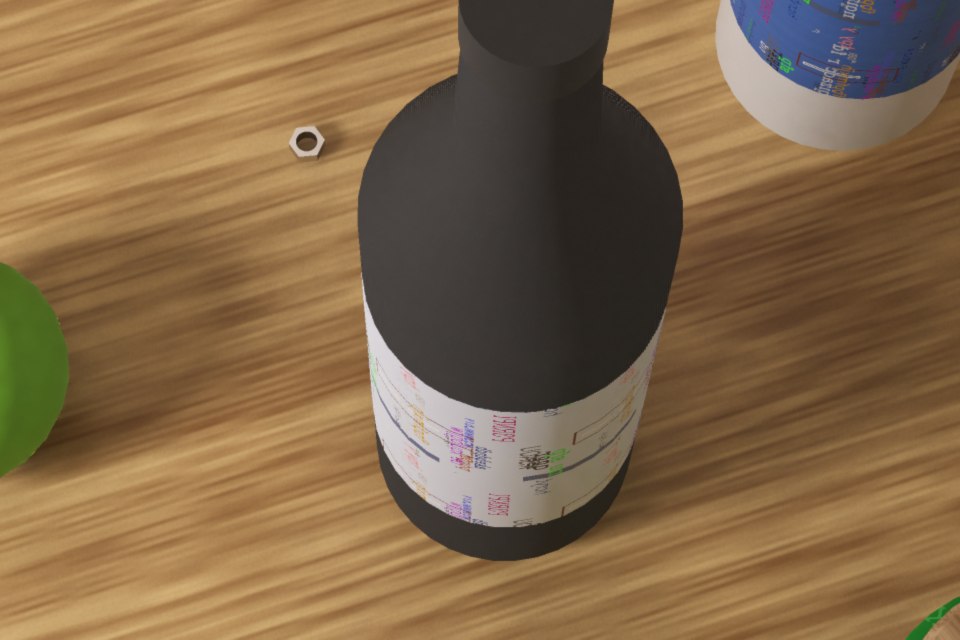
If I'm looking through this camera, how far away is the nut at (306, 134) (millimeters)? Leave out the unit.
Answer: 831
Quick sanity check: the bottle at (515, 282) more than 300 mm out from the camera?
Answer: yes
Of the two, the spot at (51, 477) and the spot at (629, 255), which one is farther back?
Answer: spot at (51, 477)
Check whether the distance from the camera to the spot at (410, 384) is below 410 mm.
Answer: no
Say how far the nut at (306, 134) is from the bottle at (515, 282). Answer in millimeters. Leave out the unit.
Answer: 250
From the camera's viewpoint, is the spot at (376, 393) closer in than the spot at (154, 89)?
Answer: yes
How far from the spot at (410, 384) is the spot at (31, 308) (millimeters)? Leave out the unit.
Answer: 149
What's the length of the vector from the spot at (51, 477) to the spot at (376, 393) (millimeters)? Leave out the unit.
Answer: 129
